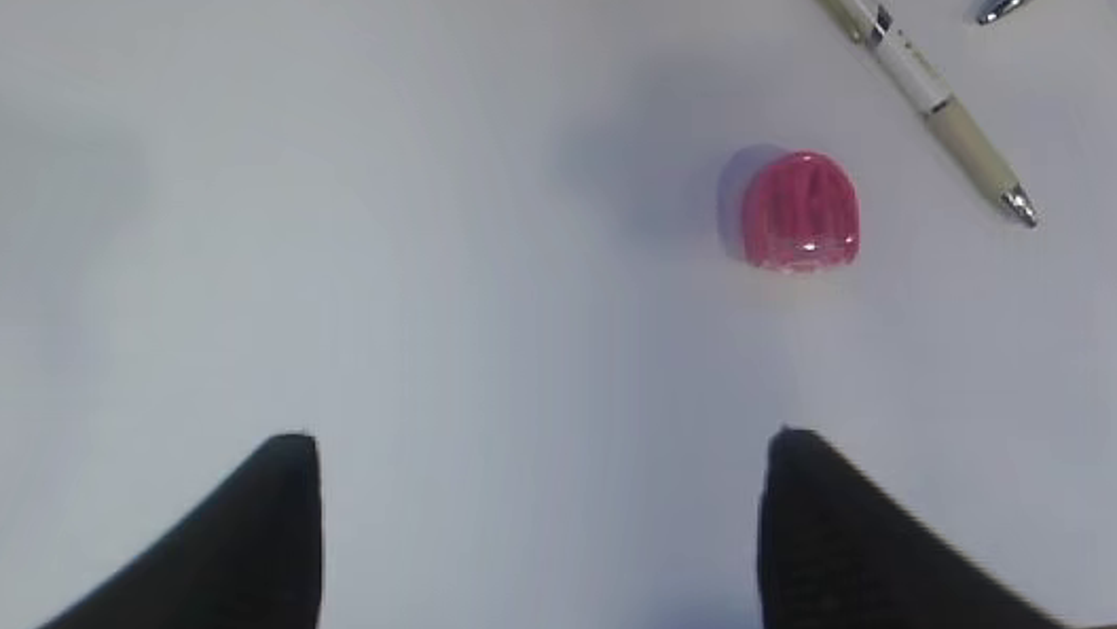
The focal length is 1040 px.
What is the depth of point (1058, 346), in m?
0.38
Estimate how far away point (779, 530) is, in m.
0.11
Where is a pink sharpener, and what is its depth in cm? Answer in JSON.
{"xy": [802, 214], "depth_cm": 35.3}
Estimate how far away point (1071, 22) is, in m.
0.39
